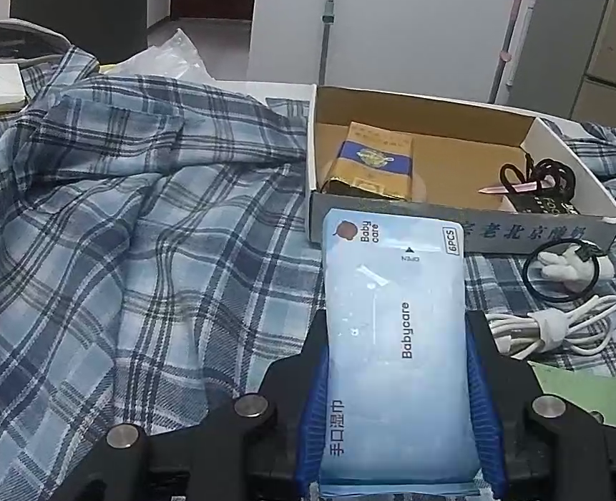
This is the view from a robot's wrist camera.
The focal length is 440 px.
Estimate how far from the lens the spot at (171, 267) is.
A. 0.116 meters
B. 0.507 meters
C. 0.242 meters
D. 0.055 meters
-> C
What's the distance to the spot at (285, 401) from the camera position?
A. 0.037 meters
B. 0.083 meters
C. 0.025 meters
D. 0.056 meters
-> B
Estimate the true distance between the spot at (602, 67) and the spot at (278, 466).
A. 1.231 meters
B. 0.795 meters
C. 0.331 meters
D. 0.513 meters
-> A
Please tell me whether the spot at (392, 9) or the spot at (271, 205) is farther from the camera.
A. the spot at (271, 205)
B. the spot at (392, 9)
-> B
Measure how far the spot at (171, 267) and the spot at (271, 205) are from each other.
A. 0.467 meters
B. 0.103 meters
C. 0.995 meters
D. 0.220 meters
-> B
